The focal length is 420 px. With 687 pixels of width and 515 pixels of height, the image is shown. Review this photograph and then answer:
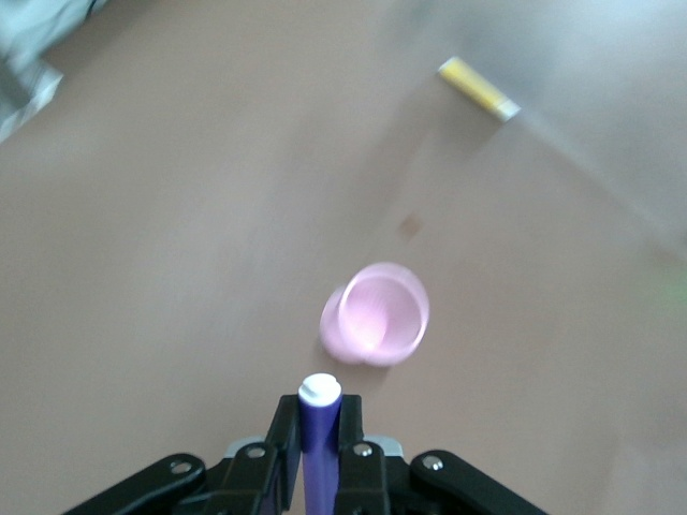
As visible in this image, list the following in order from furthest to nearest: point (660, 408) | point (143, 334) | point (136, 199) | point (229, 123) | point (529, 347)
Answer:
point (660, 408), point (529, 347), point (229, 123), point (136, 199), point (143, 334)

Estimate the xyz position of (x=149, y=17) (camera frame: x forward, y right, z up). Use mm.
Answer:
(515, -246, 306)

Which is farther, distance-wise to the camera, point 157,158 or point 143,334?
point 157,158

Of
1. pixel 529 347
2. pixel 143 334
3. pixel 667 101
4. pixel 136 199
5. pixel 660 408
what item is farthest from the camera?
pixel 667 101

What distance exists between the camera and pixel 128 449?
39.8 cm

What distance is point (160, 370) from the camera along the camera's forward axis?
0.423 m

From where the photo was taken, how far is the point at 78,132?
457 millimetres

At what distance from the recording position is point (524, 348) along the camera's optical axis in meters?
0.552

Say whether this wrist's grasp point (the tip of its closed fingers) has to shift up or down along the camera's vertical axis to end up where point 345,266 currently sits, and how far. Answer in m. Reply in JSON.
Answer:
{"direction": "up", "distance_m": 0.057}

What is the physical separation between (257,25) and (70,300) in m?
0.418

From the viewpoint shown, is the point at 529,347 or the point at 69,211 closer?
the point at 69,211

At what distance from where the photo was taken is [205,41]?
0.530 metres

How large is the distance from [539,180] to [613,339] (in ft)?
0.842

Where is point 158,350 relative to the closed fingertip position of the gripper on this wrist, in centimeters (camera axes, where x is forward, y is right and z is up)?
(26.3, -18.4, -2.9)

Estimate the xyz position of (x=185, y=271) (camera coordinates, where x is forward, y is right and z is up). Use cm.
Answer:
(45.4, -17.7, -1.1)

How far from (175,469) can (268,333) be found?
0.359m

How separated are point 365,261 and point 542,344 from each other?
271 millimetres

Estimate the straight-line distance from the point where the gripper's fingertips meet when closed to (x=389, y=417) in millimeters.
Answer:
339

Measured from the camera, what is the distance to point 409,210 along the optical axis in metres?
0.555

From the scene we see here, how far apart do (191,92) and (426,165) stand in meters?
0.319

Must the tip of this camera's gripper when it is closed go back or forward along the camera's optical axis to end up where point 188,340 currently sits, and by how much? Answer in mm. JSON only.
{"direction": "forward", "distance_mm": 273}

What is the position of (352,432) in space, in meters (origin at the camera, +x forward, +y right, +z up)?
(0.132, 0.002, -0.054)

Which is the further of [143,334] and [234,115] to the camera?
[234,115]

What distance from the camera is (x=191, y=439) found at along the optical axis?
0.415 metres

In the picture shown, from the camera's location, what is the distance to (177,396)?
0.422 m

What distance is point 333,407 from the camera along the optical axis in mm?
150

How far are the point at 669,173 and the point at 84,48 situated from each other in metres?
0.910
